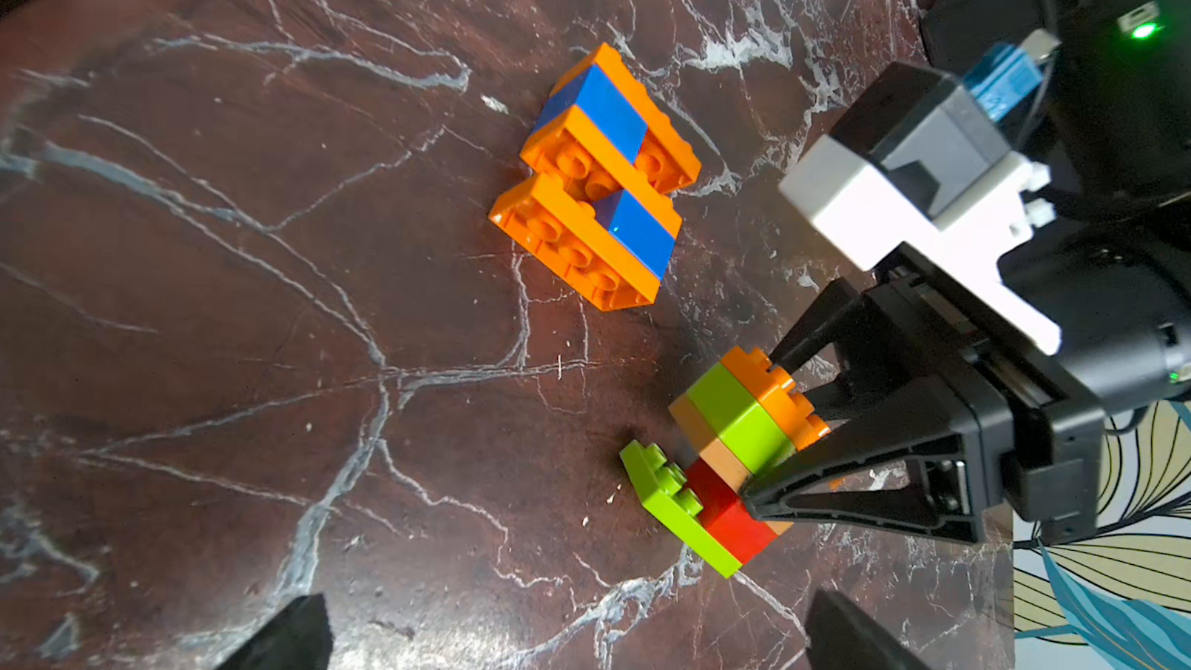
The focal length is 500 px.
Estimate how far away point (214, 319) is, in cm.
13.6
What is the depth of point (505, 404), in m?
0.187
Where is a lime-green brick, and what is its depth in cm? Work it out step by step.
Pixel: (659, 477)
Edges: (632, 442), (714, 568)
Apparent span = √((714 - 632)² + (568 - 442)²) = 150 px
Actual span ≈ 6.0 cm
Distance from the camera = focal length · actual span / apparent span = 500 · 6.0 / 150 = 20.0 cm
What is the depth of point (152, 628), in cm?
12.4
